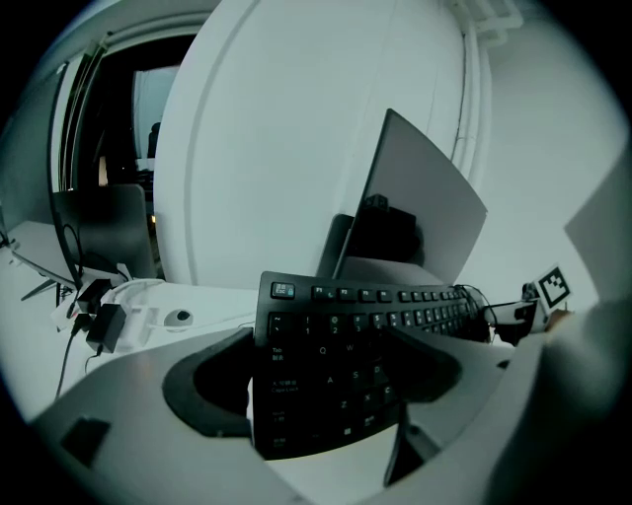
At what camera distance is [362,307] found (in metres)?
0.114

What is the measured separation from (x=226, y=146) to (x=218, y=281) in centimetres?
39.9

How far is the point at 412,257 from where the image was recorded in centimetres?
34.4

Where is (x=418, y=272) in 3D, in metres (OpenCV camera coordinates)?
(0.289, 0.056, 0.380)

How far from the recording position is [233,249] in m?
0.410

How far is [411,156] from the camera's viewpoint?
220 millimetres

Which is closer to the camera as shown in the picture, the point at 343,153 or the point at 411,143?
the point at 411,143

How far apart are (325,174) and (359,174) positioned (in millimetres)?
119

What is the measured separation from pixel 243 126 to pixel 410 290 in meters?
0.469

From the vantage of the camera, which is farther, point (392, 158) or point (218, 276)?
point (218, 276)

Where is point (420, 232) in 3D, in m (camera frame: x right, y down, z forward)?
(0.243, -0.050, 0.311)

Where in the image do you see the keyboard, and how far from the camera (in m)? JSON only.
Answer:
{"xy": [341, 324], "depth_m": 0.105}

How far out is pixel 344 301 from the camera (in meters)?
0.113

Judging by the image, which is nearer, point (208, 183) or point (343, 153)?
point (208, 183)

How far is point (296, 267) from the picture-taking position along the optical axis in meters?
0.503

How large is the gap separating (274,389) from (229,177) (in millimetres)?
426

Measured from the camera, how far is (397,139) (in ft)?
0.653

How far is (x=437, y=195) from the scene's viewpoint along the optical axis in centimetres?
27.9
